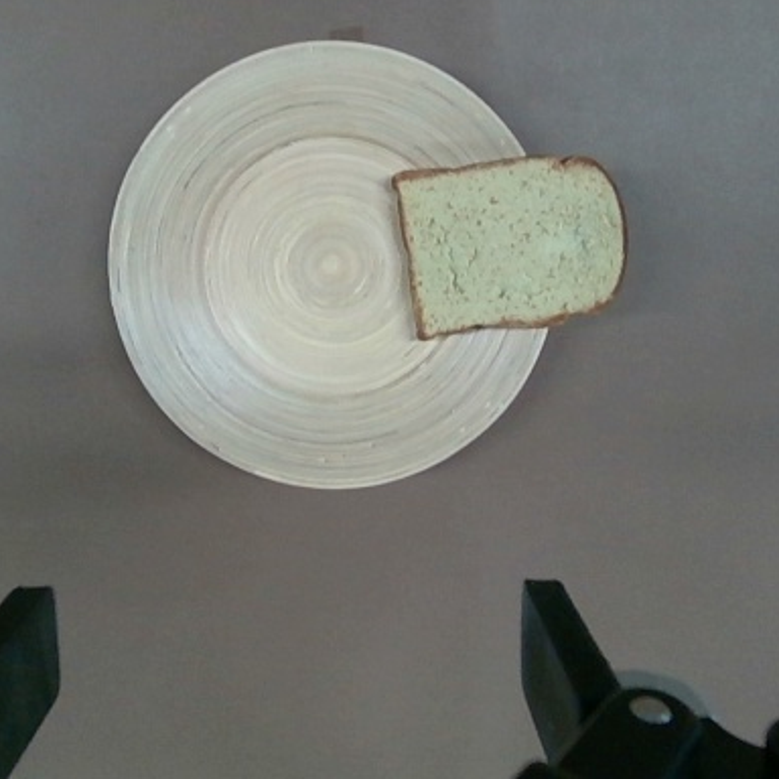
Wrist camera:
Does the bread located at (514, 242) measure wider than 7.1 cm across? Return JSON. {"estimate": true}
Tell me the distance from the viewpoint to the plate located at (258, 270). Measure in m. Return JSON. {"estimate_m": 0.561}
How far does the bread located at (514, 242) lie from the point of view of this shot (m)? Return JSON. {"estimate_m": 0.512}
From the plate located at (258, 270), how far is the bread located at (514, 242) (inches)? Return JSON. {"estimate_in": 7.1}
